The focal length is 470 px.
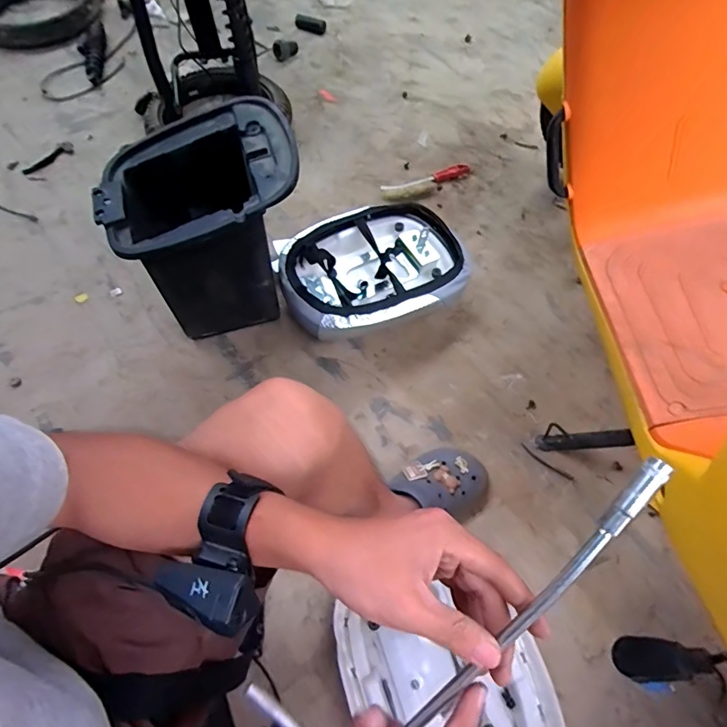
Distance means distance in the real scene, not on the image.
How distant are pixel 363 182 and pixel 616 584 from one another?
0.946m

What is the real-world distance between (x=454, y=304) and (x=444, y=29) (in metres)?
1.030

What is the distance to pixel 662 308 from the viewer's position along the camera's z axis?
679 mm

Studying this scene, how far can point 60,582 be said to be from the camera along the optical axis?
1.216 ft

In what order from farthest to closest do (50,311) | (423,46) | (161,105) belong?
(423,46)
(161,105)
(50,311)

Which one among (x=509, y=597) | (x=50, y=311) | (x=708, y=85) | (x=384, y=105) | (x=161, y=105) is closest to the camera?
(x=509, y=597)

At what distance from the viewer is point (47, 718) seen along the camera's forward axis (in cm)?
27.2

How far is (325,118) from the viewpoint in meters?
1.212

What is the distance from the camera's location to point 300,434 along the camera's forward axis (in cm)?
38.9

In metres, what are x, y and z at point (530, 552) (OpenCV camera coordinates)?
(0.259, 0.294, 0.723)

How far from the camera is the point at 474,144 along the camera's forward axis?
122.1 centimetres

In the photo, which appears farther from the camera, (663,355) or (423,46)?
(423,46)

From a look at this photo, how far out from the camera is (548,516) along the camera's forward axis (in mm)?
760

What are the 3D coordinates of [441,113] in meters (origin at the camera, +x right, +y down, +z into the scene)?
(0.206, -0.658, 1.223)

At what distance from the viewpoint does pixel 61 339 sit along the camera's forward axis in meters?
0.895

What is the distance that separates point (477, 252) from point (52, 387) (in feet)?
2.897

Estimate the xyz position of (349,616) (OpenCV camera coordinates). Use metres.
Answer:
(-0.021, 0.374, 0.688)

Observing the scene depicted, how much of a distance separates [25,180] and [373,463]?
3.355 ft

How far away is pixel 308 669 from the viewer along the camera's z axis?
666mm

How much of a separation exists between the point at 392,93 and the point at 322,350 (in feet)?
2.631

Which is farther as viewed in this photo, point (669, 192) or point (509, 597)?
point (669, 192)

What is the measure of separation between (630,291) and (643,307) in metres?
0.033

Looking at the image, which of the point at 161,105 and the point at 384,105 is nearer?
the point at 161,105
